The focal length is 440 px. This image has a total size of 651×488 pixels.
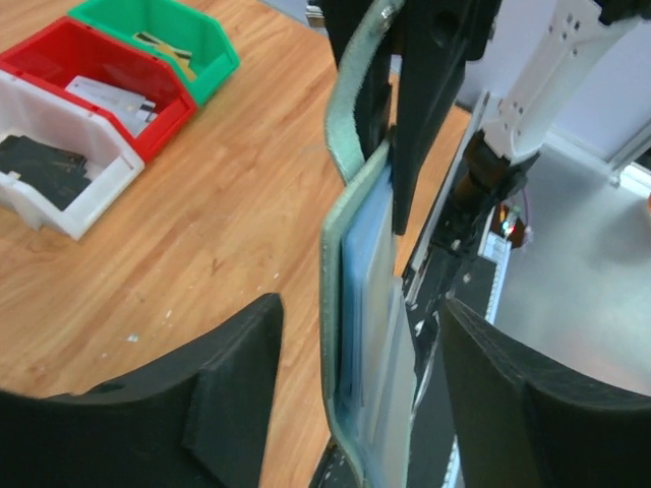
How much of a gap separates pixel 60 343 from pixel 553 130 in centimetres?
85.3

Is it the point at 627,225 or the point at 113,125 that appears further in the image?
the point at 627,225

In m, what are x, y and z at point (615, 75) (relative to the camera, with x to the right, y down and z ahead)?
(0.494, -0.287, 0.706)

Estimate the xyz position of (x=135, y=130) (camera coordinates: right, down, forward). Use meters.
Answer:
(-0.234, -0.141, 0.565)

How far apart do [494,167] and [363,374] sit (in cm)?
47.9

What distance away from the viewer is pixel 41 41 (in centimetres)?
54.1

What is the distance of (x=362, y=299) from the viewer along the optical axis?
11.7 centimetres

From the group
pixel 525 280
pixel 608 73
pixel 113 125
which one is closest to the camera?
pixel 113 125

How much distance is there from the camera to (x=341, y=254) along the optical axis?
4.35 inches

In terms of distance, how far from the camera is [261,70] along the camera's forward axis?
0.718 metres

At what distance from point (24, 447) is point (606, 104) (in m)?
0.923

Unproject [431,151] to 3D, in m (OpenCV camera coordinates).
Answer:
(0.176, -0.151, 0.712)

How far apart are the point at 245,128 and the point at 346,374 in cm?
57.0

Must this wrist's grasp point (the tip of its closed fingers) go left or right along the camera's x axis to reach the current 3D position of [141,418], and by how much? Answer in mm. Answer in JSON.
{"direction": "left", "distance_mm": 35}

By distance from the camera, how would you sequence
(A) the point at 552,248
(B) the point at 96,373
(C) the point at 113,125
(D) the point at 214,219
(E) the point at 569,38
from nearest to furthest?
1. (E) the point at 569,38
2. (B) the point at 96,373
3. (C) the point at 113,125
4. (D) the point at 214,219
5. (A) the point at 552,248

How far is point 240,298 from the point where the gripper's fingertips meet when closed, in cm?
37.4

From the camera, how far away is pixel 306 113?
2.265ft

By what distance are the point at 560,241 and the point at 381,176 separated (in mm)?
639

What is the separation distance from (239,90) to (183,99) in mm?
119

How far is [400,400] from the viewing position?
0.191 meters

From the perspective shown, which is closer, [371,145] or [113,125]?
[371,145]

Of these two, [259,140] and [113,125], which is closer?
[113,125]

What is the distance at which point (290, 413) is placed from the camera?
450mm

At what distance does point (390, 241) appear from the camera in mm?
167

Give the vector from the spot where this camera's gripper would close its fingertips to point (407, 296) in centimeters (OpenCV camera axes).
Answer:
(9.4, 4.7, 40.6)

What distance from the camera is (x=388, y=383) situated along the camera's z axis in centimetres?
17.3

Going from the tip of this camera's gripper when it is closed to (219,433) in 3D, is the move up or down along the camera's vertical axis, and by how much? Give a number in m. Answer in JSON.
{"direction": "down", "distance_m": 0.018}
